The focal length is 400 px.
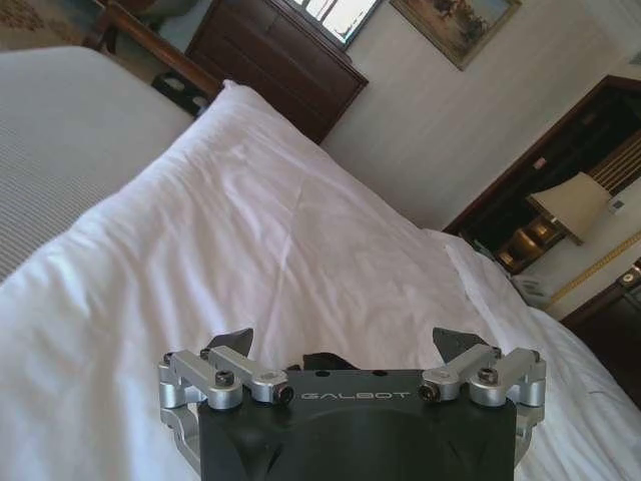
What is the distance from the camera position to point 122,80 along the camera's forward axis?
1323mm

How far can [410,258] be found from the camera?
132.1 centimetres

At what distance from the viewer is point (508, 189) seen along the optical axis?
11.821 ft

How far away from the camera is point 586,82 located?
3.303 meters

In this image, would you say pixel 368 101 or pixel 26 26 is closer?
pixel 26 26

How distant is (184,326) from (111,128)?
816 mm

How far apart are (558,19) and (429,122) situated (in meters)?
1.212

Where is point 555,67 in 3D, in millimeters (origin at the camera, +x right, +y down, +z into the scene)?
(1936, -1483, 3249)

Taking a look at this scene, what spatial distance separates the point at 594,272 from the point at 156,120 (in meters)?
2.460

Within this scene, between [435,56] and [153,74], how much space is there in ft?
7.200

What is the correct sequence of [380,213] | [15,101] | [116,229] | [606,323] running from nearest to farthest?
1. [116,229]
2. [15,101]
3. [380,213]
4. [606,323]

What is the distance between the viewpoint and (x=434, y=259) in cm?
156.4

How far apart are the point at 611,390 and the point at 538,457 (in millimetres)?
1046

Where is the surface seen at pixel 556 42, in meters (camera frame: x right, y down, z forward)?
(1.889, -1.643, 3.157)

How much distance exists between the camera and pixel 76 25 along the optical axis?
2.500 metres

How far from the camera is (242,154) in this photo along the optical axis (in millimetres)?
1056

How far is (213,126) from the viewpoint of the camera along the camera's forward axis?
1.103m

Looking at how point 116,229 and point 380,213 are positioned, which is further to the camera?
point 380,213

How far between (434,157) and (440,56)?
33.61 inches

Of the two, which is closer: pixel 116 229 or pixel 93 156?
pixel 116 229

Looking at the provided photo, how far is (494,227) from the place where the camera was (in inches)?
146.08

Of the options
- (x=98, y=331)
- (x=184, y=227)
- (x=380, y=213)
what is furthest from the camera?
(x=380, y=213)

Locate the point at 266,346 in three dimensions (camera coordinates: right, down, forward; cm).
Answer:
(-8.0, 14.5, 57.2)
